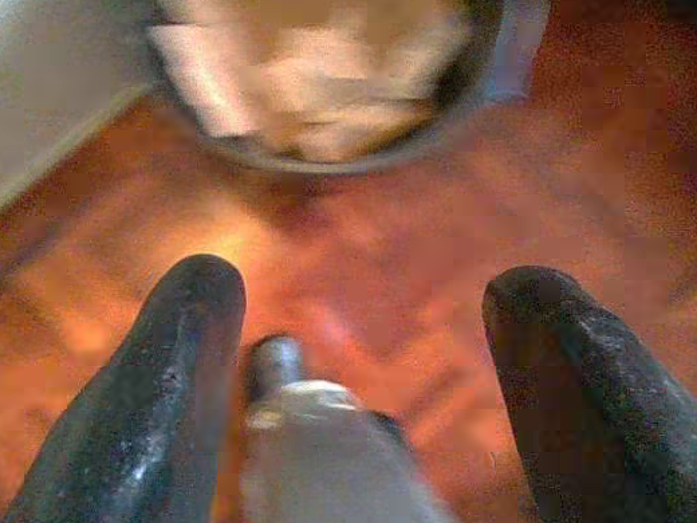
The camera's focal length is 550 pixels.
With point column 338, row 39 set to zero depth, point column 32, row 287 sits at 0.131 m.
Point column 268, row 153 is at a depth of 0.450 m.
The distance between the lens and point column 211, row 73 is 0.445 m.
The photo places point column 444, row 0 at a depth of 0.415 m.
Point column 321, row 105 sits 0.465 m from the camera.
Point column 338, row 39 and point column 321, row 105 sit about 0.063 m from each other.
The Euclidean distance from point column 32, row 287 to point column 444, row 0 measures 0.529 m.
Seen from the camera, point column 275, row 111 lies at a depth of 0.472 m.
